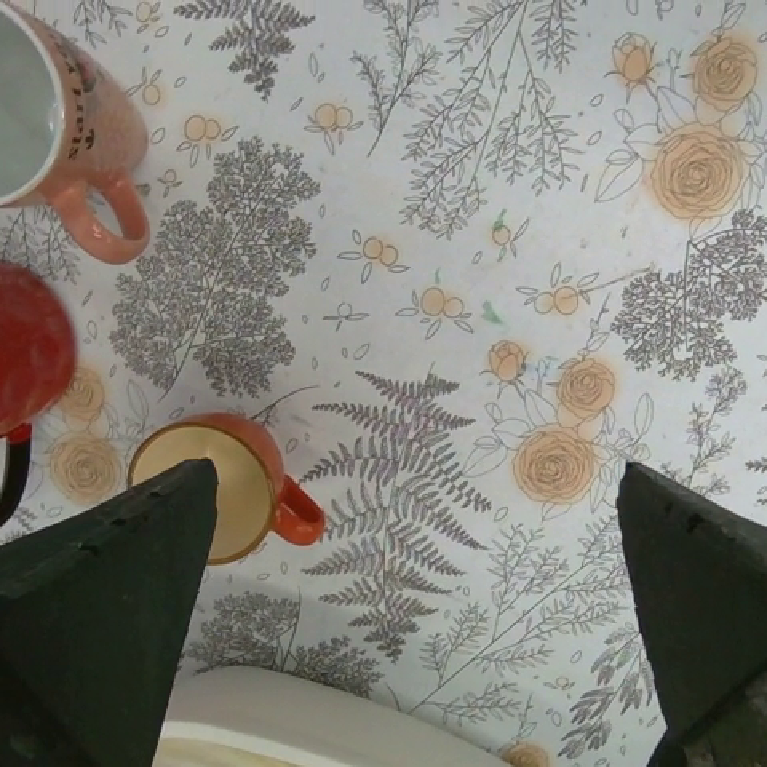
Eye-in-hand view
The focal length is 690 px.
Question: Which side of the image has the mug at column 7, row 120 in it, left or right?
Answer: Left

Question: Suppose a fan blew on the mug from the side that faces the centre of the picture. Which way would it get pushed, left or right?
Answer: Left

